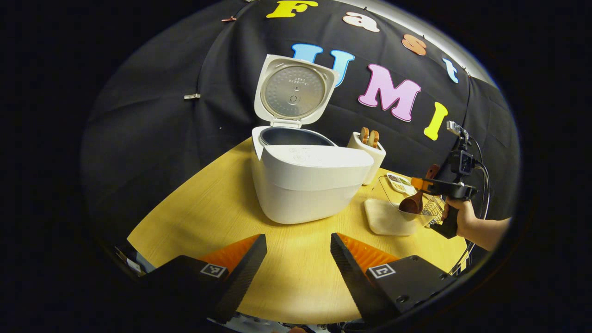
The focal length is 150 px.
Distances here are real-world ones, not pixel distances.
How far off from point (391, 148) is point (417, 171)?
12.84 inches

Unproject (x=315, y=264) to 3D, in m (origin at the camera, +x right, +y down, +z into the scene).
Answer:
(0.035, 0.209, 0.232)

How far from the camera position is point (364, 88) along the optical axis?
23.29 inches

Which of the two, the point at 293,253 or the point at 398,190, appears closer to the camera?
the point at 293,253

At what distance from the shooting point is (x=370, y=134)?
50.6cm

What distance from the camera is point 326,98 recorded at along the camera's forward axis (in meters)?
0.428

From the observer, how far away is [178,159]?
0.647 meters

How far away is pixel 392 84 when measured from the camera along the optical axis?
0.535 meters

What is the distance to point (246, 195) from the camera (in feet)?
1.202

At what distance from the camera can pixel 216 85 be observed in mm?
602

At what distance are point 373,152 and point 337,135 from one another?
1.084 ft

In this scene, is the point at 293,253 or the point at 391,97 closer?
the point at 293,253

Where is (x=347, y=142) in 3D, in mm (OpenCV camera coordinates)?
(270, -166, 754)

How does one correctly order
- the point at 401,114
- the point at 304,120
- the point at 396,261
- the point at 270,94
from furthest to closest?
the point at 401,114 → the point at 304,120 → the point at 270,94 → the point at 396,261

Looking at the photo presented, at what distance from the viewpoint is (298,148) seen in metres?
0.231

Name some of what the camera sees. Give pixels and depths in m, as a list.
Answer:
- open white rice cooker (310,182): 0.229 m
- round wooden table (203,212): 0.275 m

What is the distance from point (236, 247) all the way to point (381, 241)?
1.182ft

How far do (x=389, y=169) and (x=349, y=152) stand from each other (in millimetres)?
712
